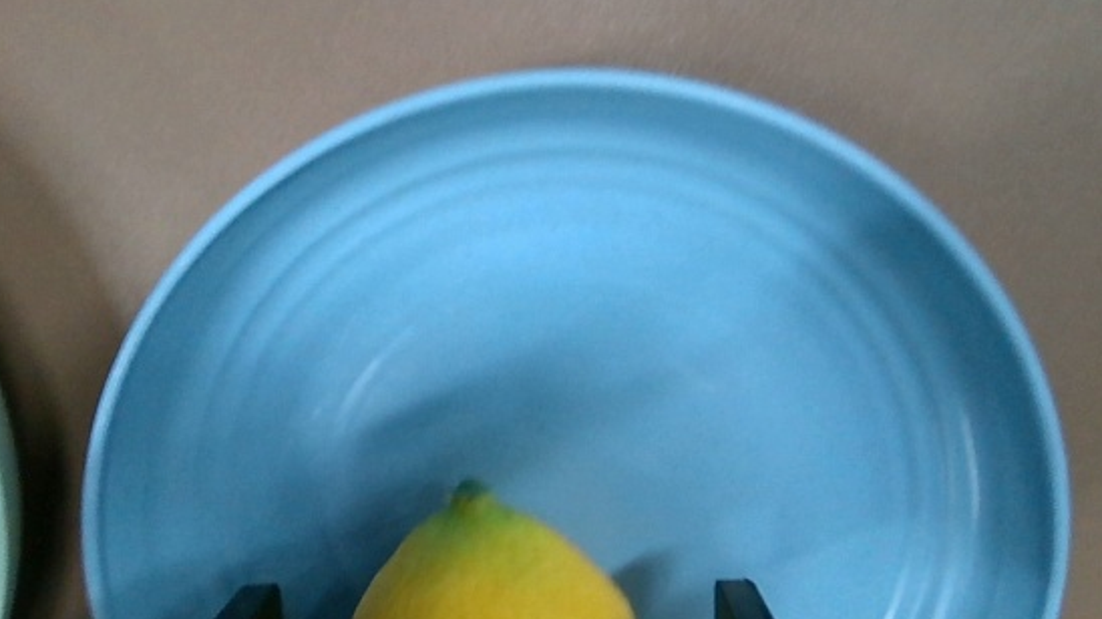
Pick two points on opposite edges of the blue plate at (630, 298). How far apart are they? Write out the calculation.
Physical size ≈ 18.1 cm
Edge pixels: (95, 428), (1059, 433)
Size in the image = √((1059 − 95)² + (433 − 428)²) = 964 px
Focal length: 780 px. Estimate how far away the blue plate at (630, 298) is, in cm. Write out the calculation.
Depth = focal length × physical size ÷ size in the image = 780 × 18.1 ÷ 964 = 14.6 cm
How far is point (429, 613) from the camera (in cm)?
13.3
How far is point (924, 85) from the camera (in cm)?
15.8
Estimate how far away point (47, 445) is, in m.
0.17
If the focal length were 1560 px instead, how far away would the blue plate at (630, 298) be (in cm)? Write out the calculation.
Depth = focal length × physical size ÷ size in the image = 1560 × 18.1 ÷ 964 = 29.3 cm
